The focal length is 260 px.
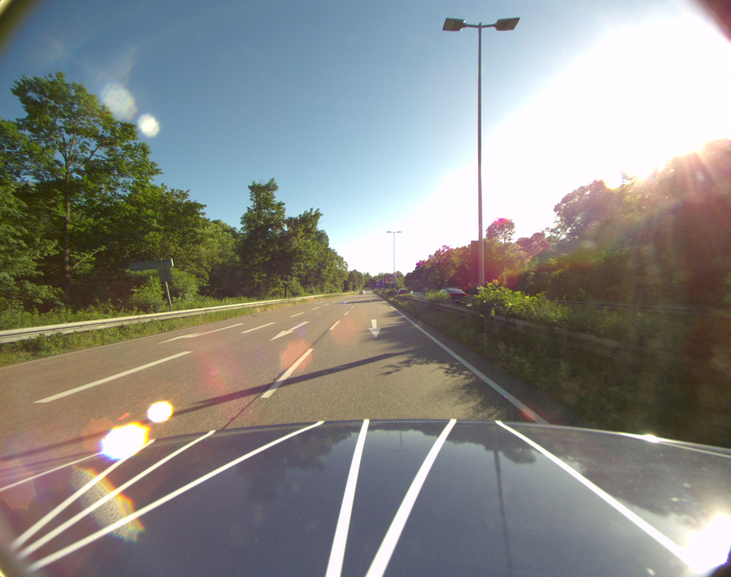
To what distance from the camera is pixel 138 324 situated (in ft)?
31.8

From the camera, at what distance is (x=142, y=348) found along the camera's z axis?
324 inches

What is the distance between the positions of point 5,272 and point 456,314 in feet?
80.4

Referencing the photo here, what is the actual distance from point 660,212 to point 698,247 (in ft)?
7.68

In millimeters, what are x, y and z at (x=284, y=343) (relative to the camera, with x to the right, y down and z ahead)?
(-2684, 1693, 8412)

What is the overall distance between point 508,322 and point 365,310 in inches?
570

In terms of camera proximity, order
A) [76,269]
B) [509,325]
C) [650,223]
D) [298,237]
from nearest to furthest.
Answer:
1. [509,325]
2. [650,223]
3. [76,269]
4. [298,237]

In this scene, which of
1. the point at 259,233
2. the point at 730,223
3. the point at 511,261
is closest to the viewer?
the point at 730,223

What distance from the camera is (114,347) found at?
8.34m

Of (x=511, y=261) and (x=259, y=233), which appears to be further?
(x=511, y=261)

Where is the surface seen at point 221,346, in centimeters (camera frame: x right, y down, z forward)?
(-465, 175, 823)

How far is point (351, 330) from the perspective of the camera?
1051 centimetres

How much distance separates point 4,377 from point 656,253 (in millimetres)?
25482

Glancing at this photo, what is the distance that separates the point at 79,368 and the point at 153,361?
59.1 inches

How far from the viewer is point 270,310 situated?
70.1 ft

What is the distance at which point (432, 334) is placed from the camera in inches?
361

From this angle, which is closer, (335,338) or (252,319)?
(335,338)

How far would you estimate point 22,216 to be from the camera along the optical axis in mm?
15922

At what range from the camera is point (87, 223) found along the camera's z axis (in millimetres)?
21401

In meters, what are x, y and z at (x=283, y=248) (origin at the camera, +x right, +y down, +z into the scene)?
(-8.89, -4.60, 27.22)

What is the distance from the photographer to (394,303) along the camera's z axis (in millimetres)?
25273

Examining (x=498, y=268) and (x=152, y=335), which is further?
(x=498, y=268)

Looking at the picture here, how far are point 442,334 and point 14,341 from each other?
11.6m
